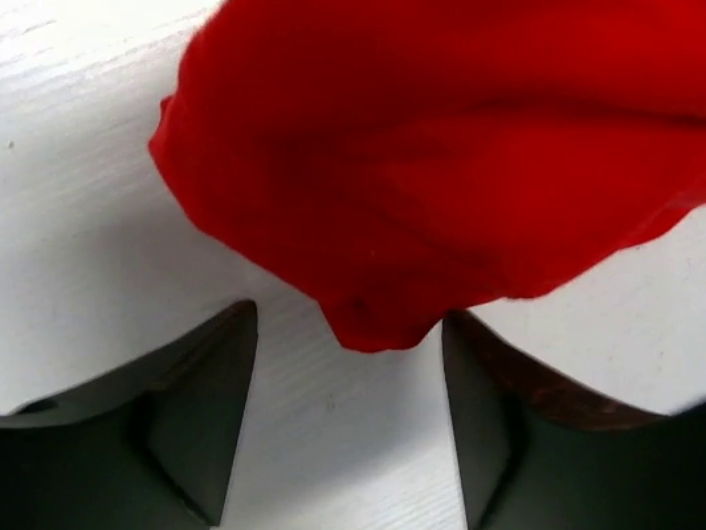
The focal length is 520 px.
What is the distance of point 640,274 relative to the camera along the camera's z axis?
19.4 cm

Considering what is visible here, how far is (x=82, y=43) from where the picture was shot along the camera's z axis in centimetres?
11.7

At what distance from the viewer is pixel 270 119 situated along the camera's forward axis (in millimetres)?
74

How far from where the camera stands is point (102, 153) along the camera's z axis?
0.413 feet

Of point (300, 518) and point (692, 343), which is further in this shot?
point (692, 343)

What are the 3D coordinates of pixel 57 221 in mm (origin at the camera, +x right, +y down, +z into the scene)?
(-73, -11, 129)

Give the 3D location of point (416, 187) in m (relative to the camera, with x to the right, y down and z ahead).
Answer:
(0.010, -0.012, 0.083)

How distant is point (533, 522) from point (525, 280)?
0.05 m

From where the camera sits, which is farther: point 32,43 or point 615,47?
point 32,43

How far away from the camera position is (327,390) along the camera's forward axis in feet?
0.56

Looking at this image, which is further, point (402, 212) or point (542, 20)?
point (402, 212)

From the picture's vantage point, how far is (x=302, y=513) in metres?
0.19

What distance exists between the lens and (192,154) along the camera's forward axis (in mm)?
87

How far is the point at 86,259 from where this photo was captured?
134 mm

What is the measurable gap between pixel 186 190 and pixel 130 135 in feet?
0.14

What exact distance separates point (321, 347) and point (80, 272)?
2.80 inches

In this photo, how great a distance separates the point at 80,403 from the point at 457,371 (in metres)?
0.07

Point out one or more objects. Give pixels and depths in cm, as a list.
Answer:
- red cloth (481,105): 7.4 cm
